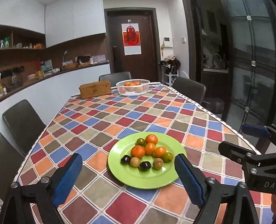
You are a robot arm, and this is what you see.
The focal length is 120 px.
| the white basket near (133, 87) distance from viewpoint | 0.85 meters. |
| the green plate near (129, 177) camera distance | 0.27 meters. |
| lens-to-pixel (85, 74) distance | 1.83 meters. |
